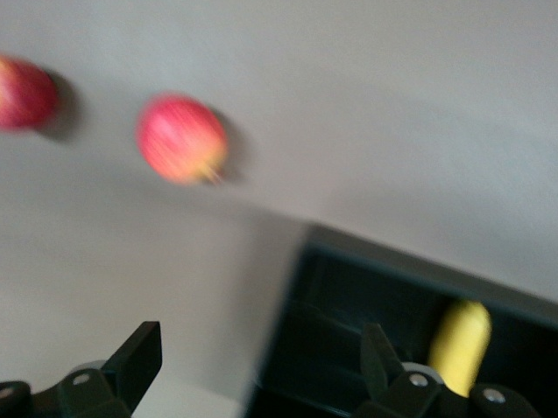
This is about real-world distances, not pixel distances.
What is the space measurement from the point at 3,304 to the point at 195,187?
30.7 centimetres

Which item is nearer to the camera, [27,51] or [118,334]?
[27,51]

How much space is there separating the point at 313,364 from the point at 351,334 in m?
0.061

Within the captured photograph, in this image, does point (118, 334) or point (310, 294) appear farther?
point (118, 334)

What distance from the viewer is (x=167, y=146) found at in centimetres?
29.4

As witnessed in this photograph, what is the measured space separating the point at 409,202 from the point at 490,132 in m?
0.100

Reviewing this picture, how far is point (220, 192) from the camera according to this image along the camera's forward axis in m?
0.369

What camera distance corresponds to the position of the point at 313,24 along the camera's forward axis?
32.3 centimetres

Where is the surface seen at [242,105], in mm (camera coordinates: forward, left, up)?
(346, 37, 105)

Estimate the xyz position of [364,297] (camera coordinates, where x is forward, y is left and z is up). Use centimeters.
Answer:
(37.7, -9.6, -9.9)

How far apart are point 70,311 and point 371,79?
0.446m

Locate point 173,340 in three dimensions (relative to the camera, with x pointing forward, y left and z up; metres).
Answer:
(0.418, 0.131, -0.163)

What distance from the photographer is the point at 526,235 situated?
345 millimetres

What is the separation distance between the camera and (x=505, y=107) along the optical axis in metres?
0.320

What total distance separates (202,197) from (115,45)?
0.585ft

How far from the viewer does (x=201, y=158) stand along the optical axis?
0.989 feet

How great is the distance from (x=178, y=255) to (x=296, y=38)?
10.40 inches

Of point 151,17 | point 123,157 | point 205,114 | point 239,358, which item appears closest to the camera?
point 205,114

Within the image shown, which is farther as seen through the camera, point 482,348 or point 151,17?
point 482,348

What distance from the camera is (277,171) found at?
0.357 m

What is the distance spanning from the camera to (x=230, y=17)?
329 millimetres

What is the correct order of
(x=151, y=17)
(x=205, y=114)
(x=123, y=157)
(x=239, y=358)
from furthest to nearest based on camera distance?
(x=239, y=358)
(x=123, y=157)
(x=151, y=17)
(x=205, y=114)

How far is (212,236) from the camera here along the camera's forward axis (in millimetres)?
382
